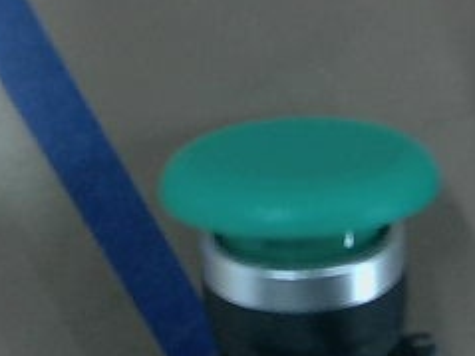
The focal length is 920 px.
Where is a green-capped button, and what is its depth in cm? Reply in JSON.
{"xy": [318, 185], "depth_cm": 12.9}
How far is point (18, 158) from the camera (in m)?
0.16
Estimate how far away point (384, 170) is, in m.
0.13
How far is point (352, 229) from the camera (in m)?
0.13
